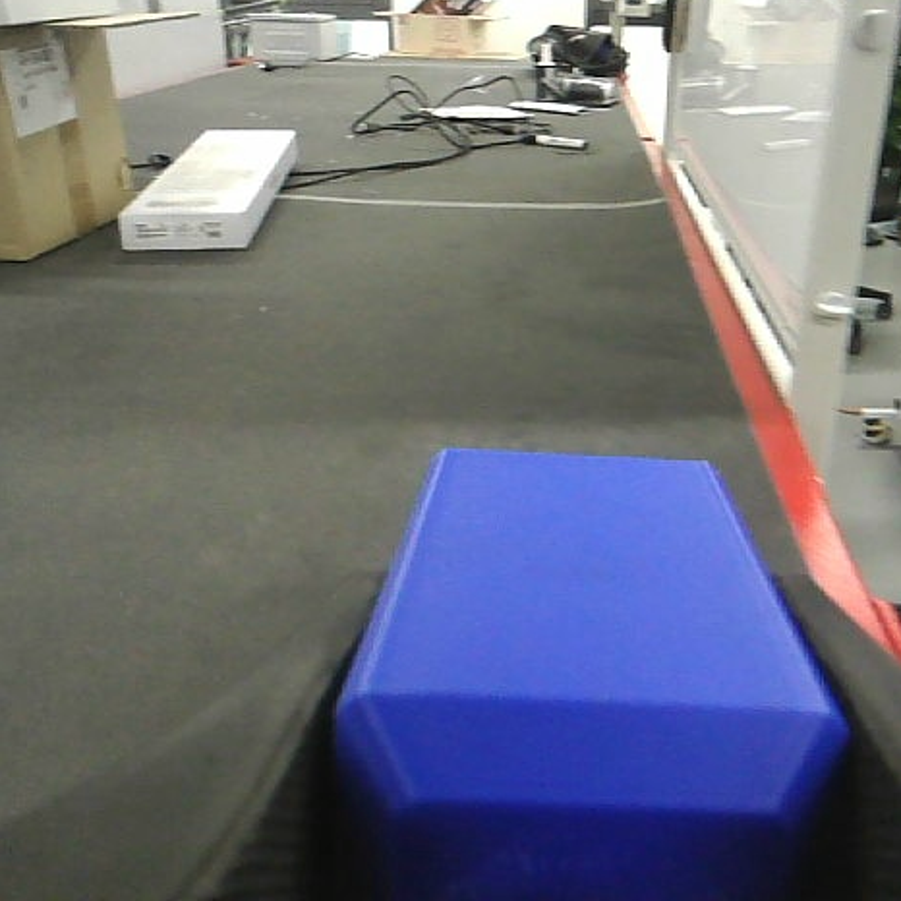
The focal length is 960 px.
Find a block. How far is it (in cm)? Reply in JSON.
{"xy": [584, 648], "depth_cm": 9.2}
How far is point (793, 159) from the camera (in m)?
0.831
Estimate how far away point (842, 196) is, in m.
0.676
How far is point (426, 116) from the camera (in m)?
2.104
